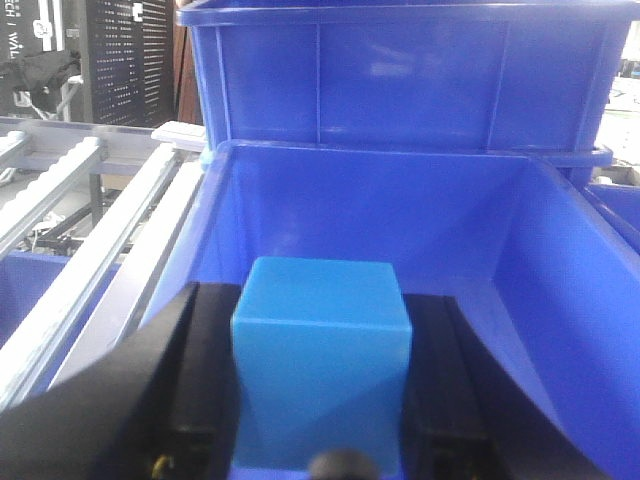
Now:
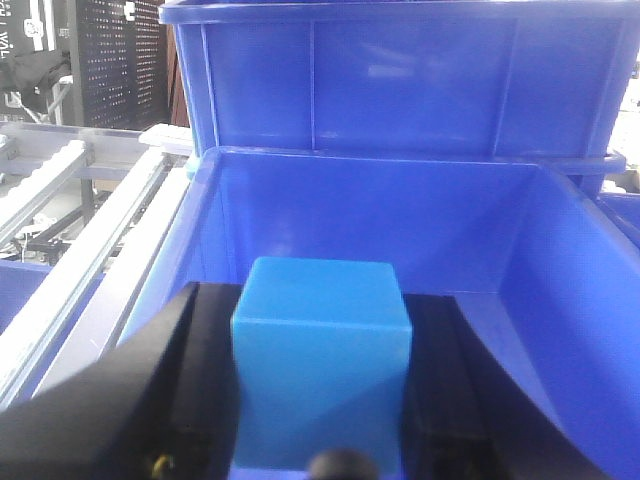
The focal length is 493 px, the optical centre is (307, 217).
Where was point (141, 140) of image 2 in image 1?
[153, 136]
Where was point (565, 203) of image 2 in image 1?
[553, 192]
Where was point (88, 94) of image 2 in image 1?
[97, 94]
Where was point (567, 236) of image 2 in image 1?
[554, 222]
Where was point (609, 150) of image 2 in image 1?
[597, 144]
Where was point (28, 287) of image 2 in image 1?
[46, 278]
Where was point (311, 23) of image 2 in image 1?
[317, 25]
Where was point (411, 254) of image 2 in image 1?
[410, 242]
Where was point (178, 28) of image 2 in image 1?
[194, 30]
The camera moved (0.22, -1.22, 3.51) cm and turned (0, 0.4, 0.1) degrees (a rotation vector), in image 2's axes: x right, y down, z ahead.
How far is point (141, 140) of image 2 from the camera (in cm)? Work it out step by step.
In image 1: (153, 136)
Lens distortion: small
Corrected for the turn = (153, 136) rotated by (0, -0.4, -0.1) degrees = (149, 136)
Disparity in x = 149 - 141 = 8 px, too small to triangulate
Depth ≈ 87.2 cm
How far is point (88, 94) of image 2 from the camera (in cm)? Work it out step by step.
In image 1: (97, 94)
Lens distortion: small
Corrected for the turn = (97, 94) rotated by (0, -0.4, -0.1) degrees = (93, 94)
Disparity in x = 93 - 88 = 5 px, too small to triangulate
Depth ≈ 206.6 cm
